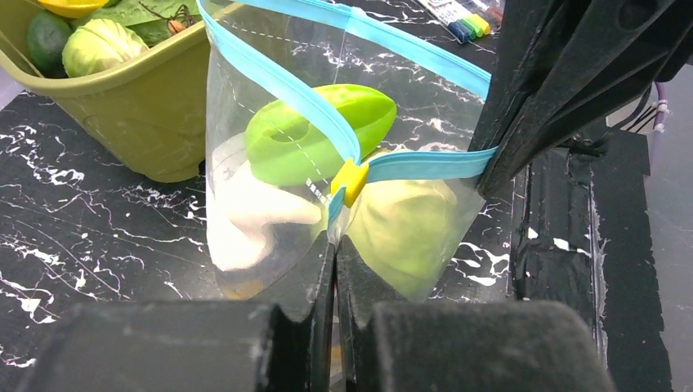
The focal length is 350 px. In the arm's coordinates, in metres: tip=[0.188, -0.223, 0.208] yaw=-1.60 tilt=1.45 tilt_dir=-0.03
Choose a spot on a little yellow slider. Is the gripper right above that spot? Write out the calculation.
Little yellow slider: at (350, 180)
Going straight down, the gripper lands at: (335, 243)
Offset right in the picture ~ 0.006 m
Offset up in the picture ~ 0.004 m
Picture right, in the arm's axes = (cos(yaw), sin(yaw)) = (cos(-1.60), sin(-1.60)) = (-0.029, -1.000)
Picture up, in the arm's axes = (-sin(yaw), cos(yaw)) = (1.000, -0.029)
Move = offset right * picture right + offset up * picture up = 0.006 * (-0.029, -1.000) + 0.004 * (1.000, -0.029) = (0.004, -0.006) m
Target = tip + move = (0.188, -0.223) + (0.004, -0.006) = (0.192, -0.229) m
Distance to move = sqrt(0.004**2 + (-0.006)**2) = 0.007 m
Lined up (within 0.02 m)? 0.007 < 0.02, so yes
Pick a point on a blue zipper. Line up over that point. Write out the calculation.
Blue zipper: at (286, 86)
Going straight down, the gripper lands at: (335, 243)
Offset right in the picture ~ -0.021 m
Offset up in the picture ~ 0.052 m
Picture right, in the arm's axes = (cos(yaw), sin(yaw)) = (cos(-1.60), sin(-1.60)) = (-0.029, -1.000)
Picture up, in the arm's axes = (-sin(yaw), cos(yaw)) = (1.000, -0.029)
Move = offset right * picture right + offset up * picture up = -0.021 * (-0.029, -1.000) + 0.052 * (1.000, -0.029) = (0.053, 0.019) m
Target = tip + move = (0.188, -0.223) + (0.053, 0.019) = (0.241, -0.204) m
Distance to move = sqrt(0.053**2 + 0.019**2) = 0.056 m
Lined up to begin with (within 0.02 m)? 0.056 >= 0.02, so no
